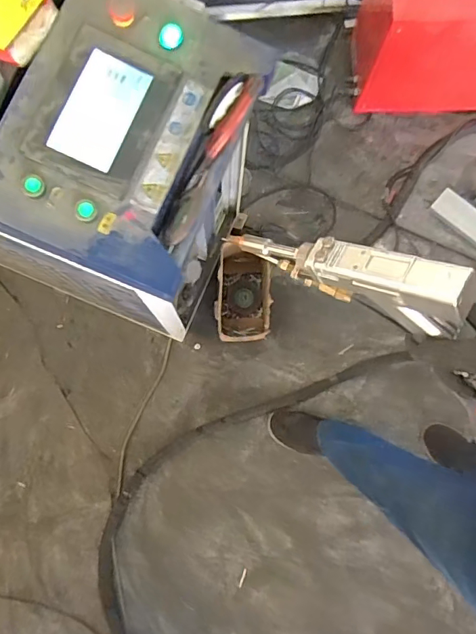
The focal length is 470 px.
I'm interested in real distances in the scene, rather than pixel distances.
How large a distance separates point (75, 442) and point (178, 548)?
15.00 inches

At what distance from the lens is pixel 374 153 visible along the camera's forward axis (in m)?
1.377

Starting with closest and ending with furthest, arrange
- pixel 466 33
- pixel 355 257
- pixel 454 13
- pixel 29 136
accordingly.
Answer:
pixel 355 257
pixel 29 136
pixel 454 13
pixel 466 33

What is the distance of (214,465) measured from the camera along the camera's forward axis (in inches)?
47.45

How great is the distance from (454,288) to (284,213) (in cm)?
100.9

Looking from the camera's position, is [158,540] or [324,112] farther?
[324,112]

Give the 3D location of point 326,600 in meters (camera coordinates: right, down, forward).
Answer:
(0.213, 0.707, 1.171)

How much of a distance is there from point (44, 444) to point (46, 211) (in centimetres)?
81.3

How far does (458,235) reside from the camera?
133.2 centimetres

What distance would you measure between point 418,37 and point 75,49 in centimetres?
103.7

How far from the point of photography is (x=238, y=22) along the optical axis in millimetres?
1407

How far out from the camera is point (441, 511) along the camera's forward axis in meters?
0.703

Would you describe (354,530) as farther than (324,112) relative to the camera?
No

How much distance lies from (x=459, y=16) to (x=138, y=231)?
0.960m

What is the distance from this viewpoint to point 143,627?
3.685 feet

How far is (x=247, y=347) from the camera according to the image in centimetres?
127.5

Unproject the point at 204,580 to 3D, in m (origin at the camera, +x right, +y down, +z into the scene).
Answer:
(-0.092, 0.666, 1.162)

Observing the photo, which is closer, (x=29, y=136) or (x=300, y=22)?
(x=29, y=136)

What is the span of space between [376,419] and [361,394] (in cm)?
7.4

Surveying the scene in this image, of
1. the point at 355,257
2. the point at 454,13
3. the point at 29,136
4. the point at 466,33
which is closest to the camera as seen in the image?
the point at 355,257

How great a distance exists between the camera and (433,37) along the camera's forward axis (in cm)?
129.2

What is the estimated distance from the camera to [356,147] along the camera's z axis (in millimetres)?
1375

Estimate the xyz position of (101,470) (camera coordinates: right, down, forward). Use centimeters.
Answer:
(-36.3, 40.3, 119.0)
